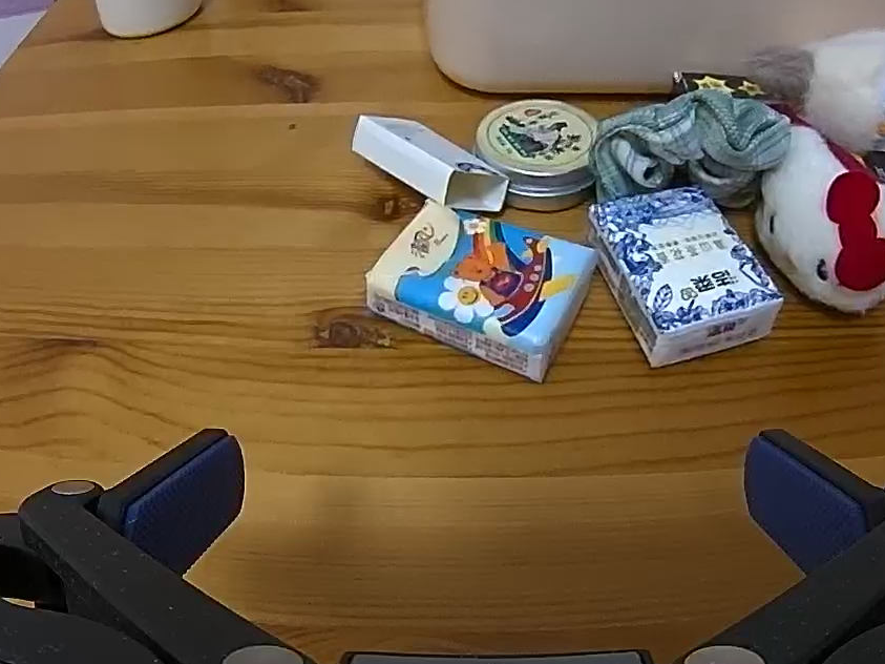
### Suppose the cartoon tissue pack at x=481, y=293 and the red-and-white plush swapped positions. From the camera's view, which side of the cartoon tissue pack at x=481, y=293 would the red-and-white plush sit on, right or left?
left

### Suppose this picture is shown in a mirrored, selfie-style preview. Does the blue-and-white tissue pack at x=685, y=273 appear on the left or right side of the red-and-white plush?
right

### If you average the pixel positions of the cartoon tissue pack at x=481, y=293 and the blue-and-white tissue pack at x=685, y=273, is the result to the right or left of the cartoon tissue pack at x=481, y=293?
right

